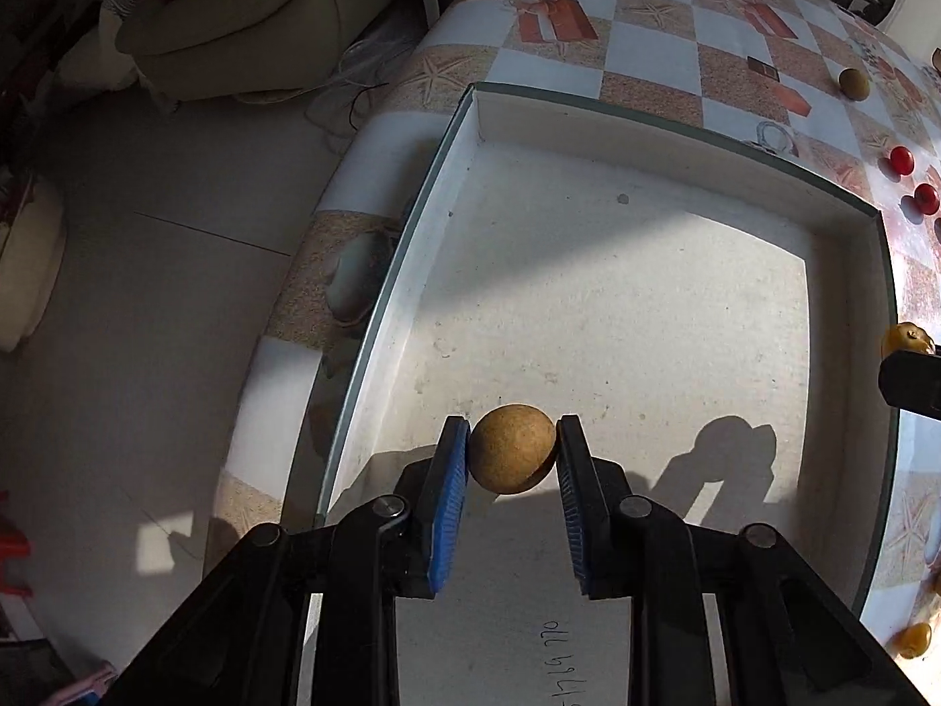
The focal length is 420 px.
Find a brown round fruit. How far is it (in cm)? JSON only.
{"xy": [510, 445], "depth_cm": 10.7}
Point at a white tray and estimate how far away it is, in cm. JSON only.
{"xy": [671, 285], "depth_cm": 16.5}
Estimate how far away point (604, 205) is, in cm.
17.7
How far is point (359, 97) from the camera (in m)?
0.957
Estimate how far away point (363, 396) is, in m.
0.130
